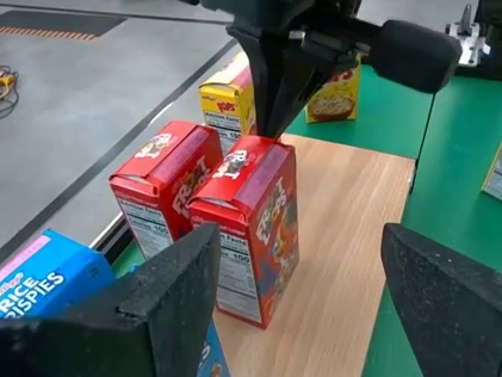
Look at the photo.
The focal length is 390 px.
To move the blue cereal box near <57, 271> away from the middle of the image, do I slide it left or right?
left
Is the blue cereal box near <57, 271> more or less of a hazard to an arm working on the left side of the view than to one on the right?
more
